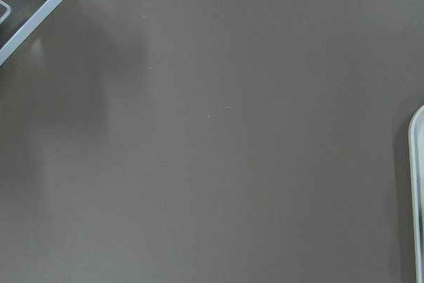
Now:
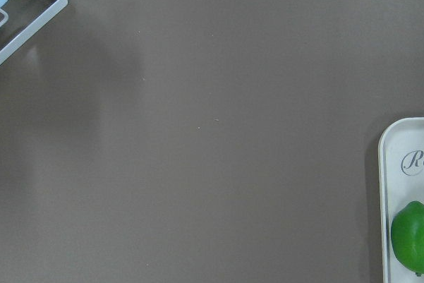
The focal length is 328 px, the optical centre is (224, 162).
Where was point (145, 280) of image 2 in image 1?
[159, 278]
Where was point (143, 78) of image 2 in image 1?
[150, 66]
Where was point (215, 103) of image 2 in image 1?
[226, 89]
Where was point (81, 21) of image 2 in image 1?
[84, 9]
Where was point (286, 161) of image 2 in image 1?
[305, 149]
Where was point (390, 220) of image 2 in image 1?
[423, 212]
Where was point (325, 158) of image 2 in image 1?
[349, 145]
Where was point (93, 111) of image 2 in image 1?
[100, 104]
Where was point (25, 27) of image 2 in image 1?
[28, 19]
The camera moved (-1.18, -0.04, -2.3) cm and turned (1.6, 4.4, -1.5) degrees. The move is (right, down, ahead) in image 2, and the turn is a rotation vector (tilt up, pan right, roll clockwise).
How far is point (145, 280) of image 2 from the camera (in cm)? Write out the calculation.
Same point in image 1: (159, 278)
Lens distortion: small
With the camera's turn undone = (159, 278) rotated by (-1.6, -4.4, 1.5) degrees = (128, 289)
Shift in x = 128 - 145 = -17 px
Pixels from centre = 128 - 224 = -96 px
Depth = (focal length · move right - pixels from centre · move ahead) / shift = (328 · (-1.18) - (-96) · (-2.3)) / (-17) = (-387.04 - 220.8) / (-17) = -607.84 / (-17) = 35.8 cm
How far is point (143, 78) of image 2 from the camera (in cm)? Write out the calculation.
Same point in image 1: (150, 66)
Lens distortion: small
With the camera's turn undone = (150, 66) rotated by (-1.6, -4.4, 1.5) degrees = (126, 72)
Shift in x = 126 - 143 = -17 px
Pixels from centre = 126 - 224 = -98 px
Depth = (focal length · move right - pixels from centre · move ahead) / shift = (328 · (-1.18) - (-98) · (-2.3)) / (-17) = (-387.04 - 225.4) / (-17) = -612.44 / (-17) = 36.0 cm
